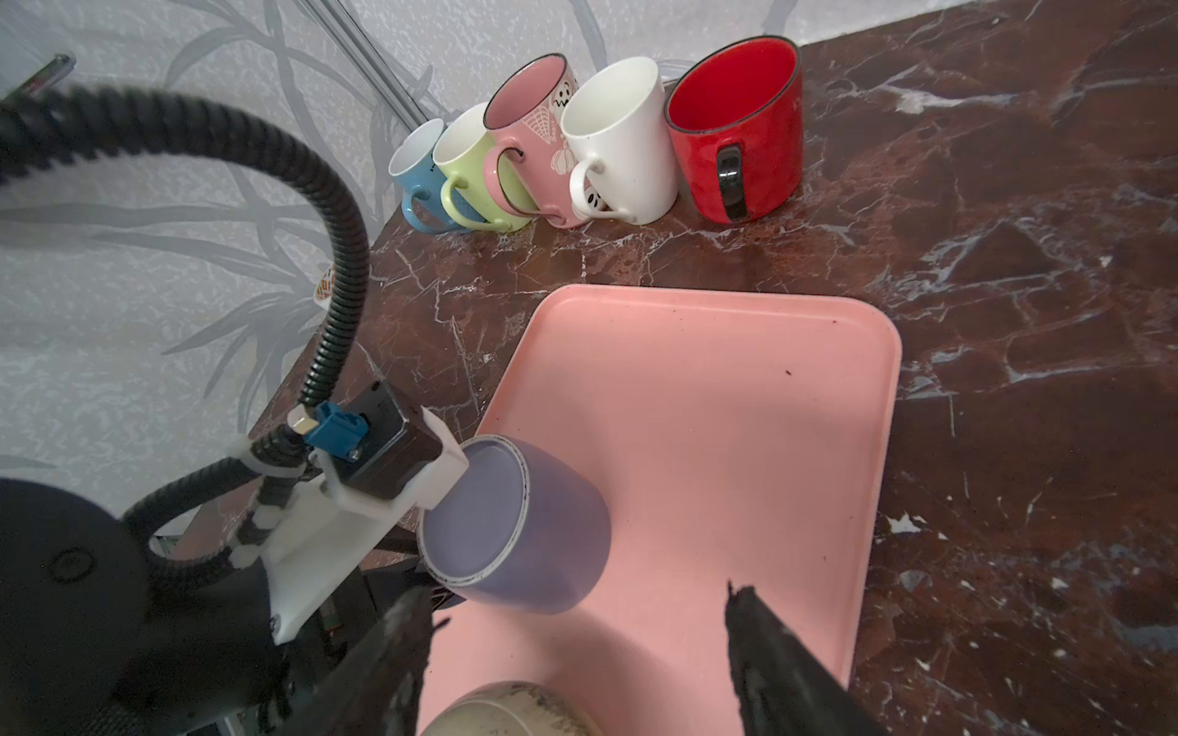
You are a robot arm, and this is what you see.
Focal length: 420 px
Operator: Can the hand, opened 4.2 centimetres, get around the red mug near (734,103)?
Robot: No.
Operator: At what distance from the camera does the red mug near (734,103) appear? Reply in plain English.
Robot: The distance from the camera to the red mug near (734,103) is 32.4 centimetres.
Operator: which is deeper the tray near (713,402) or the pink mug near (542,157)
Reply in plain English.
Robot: Of the two, the tray near (713,402) and the pink mug near (542,157), the farther is the pink mug.
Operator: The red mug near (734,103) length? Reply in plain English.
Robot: Taking its longest dimension, the red mug near (734,103) measures about 12.7 centimetres.
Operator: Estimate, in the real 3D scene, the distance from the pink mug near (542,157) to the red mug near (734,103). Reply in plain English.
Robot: The pink mug near (542,157) and the red mug near (734,103) sit about 16.0 centimetres from each other.
